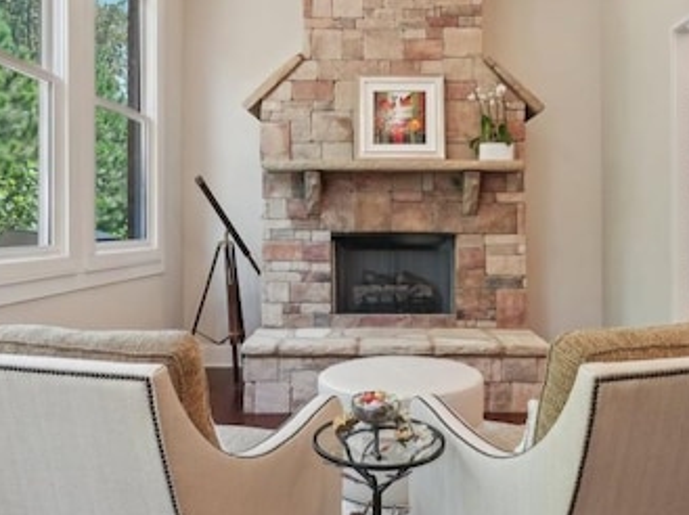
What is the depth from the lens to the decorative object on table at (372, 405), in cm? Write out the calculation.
Edge pixels: (350, 407), (401, 407)
Actual size across the line of sight ≈ 11.7 cm
Apparent size = 401 − 350 = 51 px
Focal length ≈ 620 px
Depth = focal length × actual size / apparent size = 620 × 11.7 / 51 = 142.2 cm
